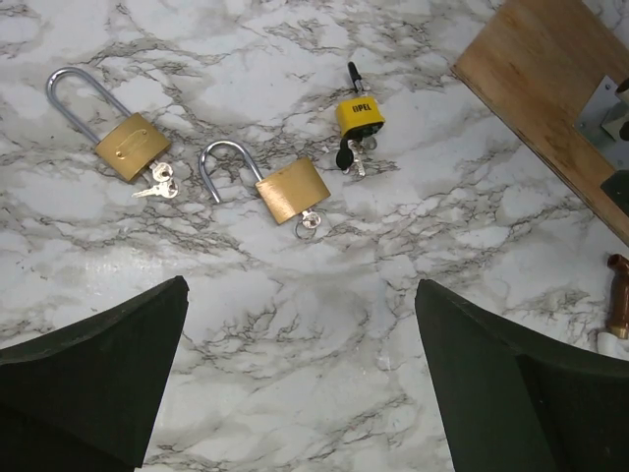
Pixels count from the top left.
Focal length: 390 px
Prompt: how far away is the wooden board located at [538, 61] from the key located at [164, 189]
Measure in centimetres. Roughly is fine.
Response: roughly 50 centimetres

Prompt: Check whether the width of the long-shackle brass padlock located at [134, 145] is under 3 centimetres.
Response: no

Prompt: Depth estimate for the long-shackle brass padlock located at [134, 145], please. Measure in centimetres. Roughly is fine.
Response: roughly 37 centimetres

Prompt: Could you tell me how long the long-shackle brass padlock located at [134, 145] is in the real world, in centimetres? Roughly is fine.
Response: roughly 13 centimetres

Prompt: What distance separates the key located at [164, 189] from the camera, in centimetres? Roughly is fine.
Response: roughly 39 centimetres

